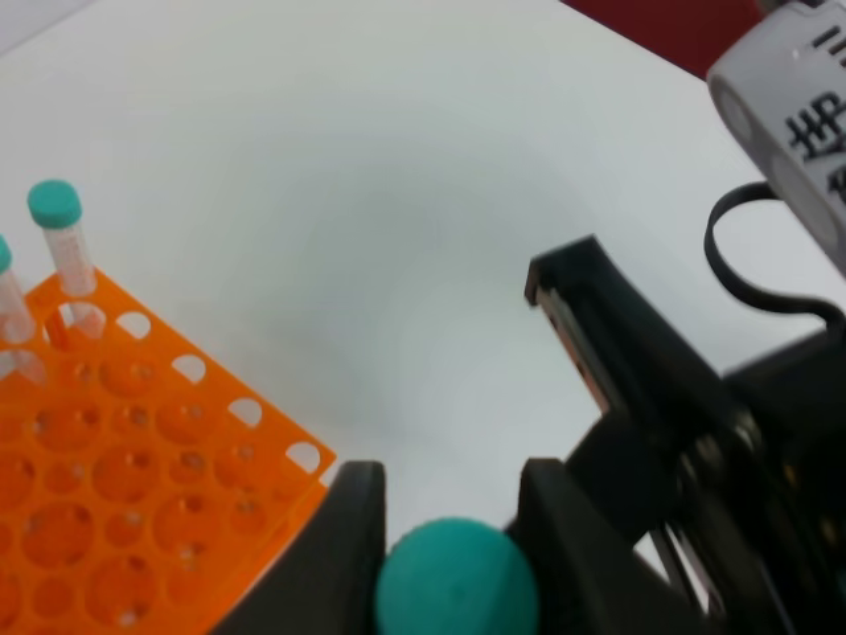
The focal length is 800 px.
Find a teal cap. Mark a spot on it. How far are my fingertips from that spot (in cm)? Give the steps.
Where the fingertips would meet: at (452, 516), depth ~ 12.4 cm
Teal cap: at (455, 589), depth ~ 10.1 cm
Ahead = object depth - fingertip depth = 10.1 - 12.4 = -2.3 cm
Right of the fingertips ~ 0.0 cm
Down from the fingertips ~ 0.4 cm
Total distance = sqrt(ahead**2 + right**2 + down**2) = sqrt((-2.3)**2 + 0.0**2 + 0.4**2) = 2.3 cm
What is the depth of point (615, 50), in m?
0.634
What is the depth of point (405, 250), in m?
0.488
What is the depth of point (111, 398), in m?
0.377
